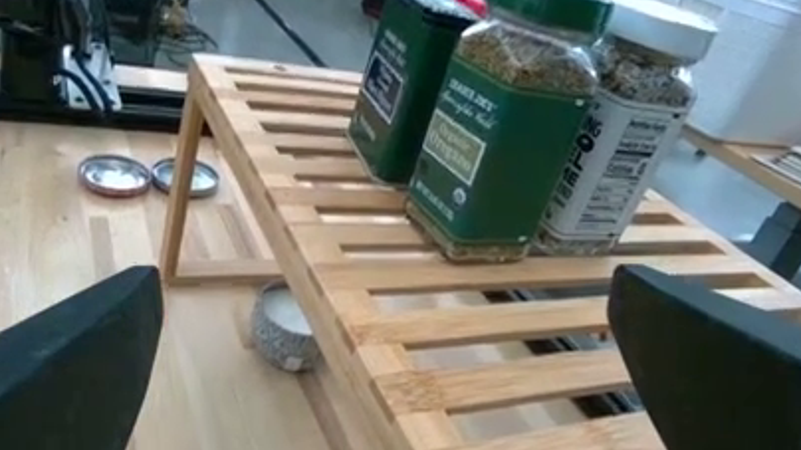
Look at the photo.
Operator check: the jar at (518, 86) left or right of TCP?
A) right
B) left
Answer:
A
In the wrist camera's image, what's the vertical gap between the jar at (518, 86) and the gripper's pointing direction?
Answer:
up: 1.2 cm
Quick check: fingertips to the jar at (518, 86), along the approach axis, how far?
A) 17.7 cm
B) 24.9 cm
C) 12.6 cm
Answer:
C
